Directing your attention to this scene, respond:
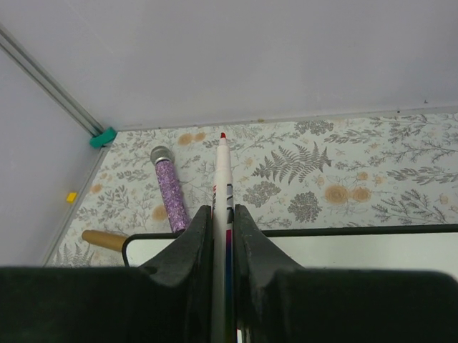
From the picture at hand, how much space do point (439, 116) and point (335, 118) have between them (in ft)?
0.602

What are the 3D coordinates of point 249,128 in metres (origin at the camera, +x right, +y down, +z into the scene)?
(0.046, -0.099, 0.715)

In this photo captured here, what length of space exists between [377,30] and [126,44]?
458mm

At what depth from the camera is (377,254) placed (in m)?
0.268

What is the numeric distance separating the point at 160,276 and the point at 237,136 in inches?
25.81

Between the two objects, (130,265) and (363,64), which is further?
(363,64)

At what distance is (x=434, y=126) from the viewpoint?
1.842ft

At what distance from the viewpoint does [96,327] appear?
0.030 m

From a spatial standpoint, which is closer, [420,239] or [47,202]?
[420,239]

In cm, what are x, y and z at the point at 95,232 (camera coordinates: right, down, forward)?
(-28.9, 13.1, 66.3)

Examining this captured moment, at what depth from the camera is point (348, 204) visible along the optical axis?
21.05 inches

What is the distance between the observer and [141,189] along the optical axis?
28.39 inches

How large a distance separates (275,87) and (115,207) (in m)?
0.449

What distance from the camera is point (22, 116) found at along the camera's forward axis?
2.364 feet

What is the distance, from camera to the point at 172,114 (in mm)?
779

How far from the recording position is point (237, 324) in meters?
0.093
